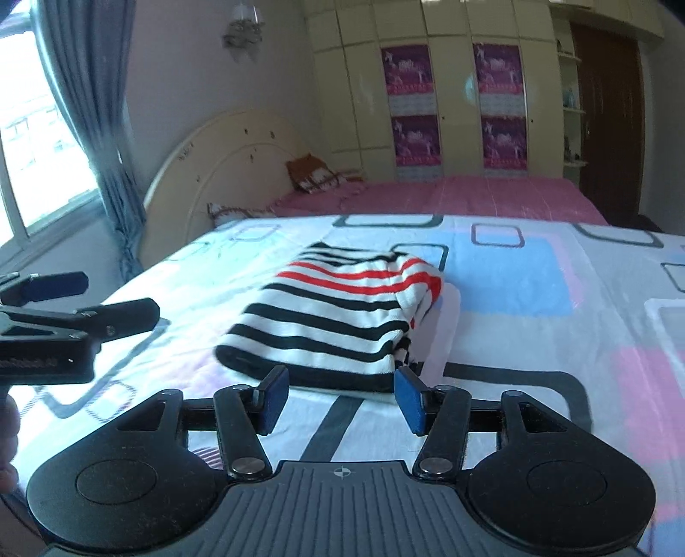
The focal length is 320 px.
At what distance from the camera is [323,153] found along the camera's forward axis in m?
2.53

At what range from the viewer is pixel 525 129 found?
203.2 centimetres

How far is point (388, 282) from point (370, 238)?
26.3cm

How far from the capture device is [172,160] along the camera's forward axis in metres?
1.13

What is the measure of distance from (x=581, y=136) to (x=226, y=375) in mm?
3388

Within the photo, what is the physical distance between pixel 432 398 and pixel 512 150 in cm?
277.0

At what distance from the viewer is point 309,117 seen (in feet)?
7.42

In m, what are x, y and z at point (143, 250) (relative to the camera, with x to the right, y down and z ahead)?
(-0.772, -0.178, 1.057)

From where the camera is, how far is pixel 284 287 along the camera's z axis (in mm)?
398

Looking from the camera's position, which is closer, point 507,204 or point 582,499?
point 582,499

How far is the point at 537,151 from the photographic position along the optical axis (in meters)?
2.09

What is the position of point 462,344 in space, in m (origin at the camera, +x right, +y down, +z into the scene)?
(0.136, 0.055, 0.345)

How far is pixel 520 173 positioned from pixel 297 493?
2853 millimetres

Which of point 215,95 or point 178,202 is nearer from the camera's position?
point 178,202

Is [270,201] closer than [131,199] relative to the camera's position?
No

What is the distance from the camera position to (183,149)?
1.17 meters

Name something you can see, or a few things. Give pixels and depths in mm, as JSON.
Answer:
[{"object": "blue curtain", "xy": [99, 129], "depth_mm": 752}, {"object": "sheet", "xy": [535, 343], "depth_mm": 322}]

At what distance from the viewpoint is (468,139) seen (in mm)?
2244
